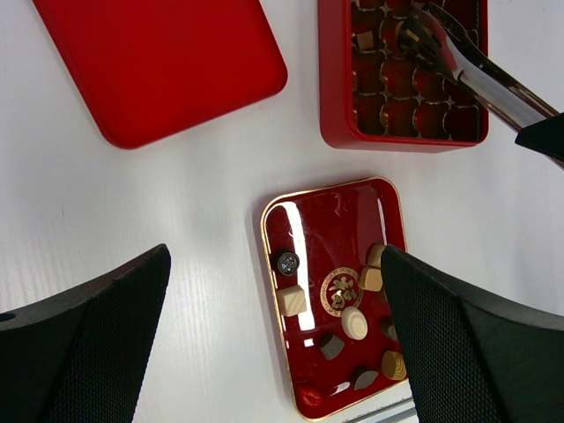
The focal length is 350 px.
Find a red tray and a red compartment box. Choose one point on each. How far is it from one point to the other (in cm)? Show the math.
Red tray: pixel (331, 226), depth ≈ 37.9 cm
Red compartment box: pixel (400, 107), depth ≈ 36.3 cm
Gap across the image ≈ 14.4 cm
Depth gap = 37.9 - 36.3 = 1.6 cm
Total distance = √(gap across the image² + depth gap²) = √(14.4² + 1.6²) = 14.5 cm
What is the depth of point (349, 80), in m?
0.325
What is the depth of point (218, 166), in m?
0.336
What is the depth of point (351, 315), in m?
0.378
